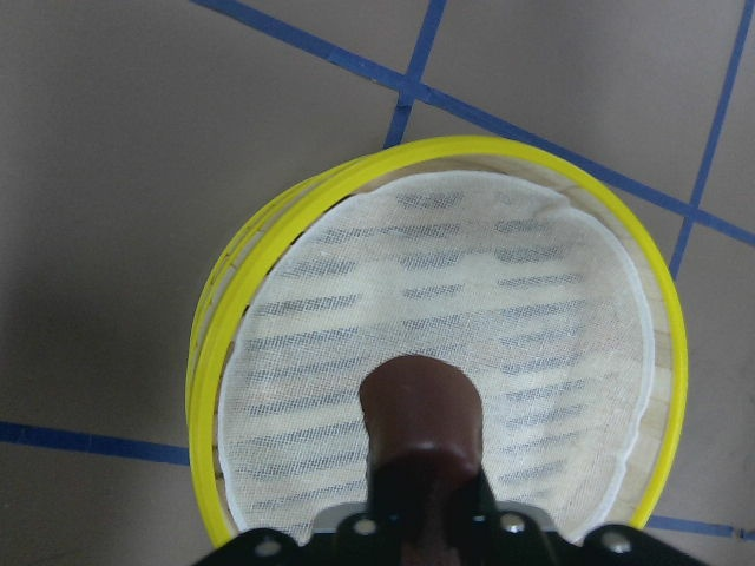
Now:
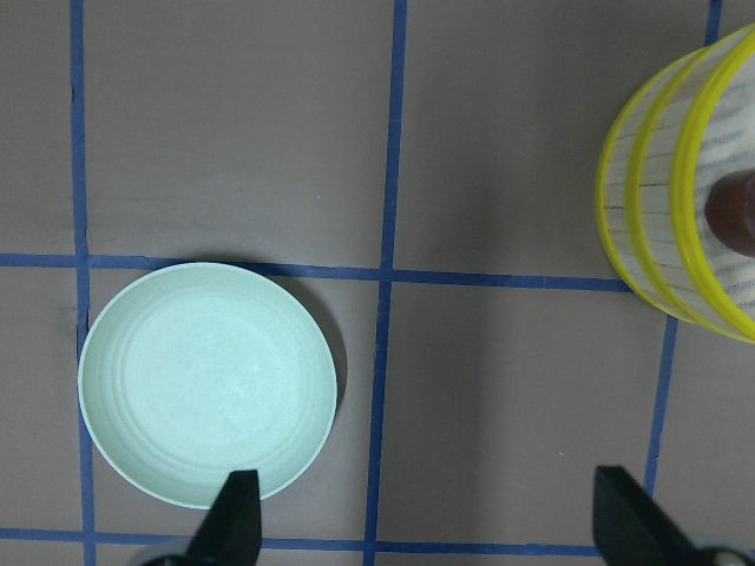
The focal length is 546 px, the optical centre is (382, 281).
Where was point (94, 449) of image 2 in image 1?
out of view
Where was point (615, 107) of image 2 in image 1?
[244, 208]
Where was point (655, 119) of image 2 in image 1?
[242, 248]
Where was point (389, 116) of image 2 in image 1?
out of view
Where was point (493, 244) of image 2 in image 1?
[3, 375]
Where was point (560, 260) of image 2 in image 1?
[120, 414]
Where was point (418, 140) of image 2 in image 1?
out of view
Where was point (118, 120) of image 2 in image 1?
out of view
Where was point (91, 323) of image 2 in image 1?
out of view
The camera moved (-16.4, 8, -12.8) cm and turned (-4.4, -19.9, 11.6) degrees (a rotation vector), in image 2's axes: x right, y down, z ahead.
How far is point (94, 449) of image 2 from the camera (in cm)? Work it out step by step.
Same point in image 1: out of view, so can't triangulate
Depth by eye ≈ 45.7 cm
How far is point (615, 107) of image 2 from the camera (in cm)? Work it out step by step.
Same point in image 1: (244, 208)
Lens distortion: small
With the camera's turn undone = (244, 208) rotated by (4.4, 19.9, -11.6) degrees = (419, 177)
Shift in x = 419 − 615 = -196 px
Pixels from centre = 419 − 382 = 37 px
Depth = (focal length × move right − pixels from centre × move ahead) / shift = (546 × (-16.4) − 37 × (-12.8)) / (-196) = (-8954.4 − (-473.6)) / (-196) = -8480.8 / (-196) = 43.3 cm
